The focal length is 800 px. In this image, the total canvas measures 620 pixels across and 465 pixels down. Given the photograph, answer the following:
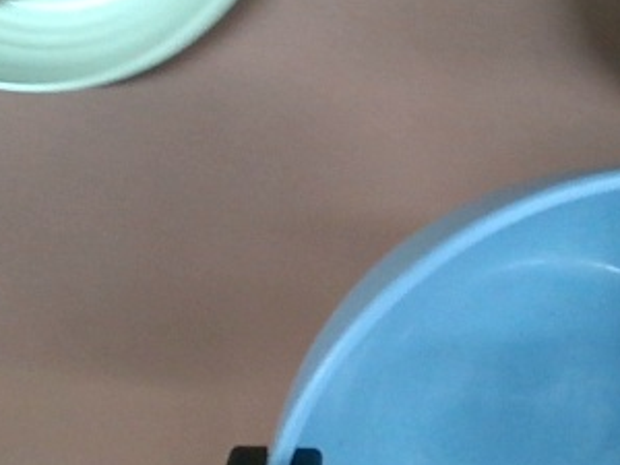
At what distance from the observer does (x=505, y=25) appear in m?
0.311

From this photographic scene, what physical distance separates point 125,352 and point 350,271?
10.9 cm

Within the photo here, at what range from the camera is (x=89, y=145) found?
1.097ft

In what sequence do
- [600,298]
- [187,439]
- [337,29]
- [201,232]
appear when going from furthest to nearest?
[187,439], [201,232], [337,29], [600,298]

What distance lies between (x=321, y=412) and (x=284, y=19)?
0.620ft

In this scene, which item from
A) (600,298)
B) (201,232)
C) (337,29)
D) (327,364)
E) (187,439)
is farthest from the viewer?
(187,439)

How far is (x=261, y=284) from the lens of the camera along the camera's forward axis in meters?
0.350

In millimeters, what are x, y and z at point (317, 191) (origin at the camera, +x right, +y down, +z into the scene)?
(3, -17, 335)

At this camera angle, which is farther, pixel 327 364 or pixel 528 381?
pixel 528 381

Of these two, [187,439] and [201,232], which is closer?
[201,232]

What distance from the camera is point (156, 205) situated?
1.120 feet

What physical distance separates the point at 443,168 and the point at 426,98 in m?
0.030

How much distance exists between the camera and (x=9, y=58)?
0.308 m

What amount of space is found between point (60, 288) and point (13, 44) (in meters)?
0.107

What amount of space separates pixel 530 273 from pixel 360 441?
0.175 feet

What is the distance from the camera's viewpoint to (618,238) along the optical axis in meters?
0.167

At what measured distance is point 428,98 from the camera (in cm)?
32.1

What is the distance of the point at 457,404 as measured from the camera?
0.614 ft

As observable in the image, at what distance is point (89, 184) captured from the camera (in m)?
0.340

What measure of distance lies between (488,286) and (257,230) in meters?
0.178

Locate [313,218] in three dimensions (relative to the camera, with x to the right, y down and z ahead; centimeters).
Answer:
(0.1, -0.6, 33.9)

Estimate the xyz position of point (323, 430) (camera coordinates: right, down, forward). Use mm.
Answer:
(3, 43, 173)

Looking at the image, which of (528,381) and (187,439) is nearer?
(528,381)
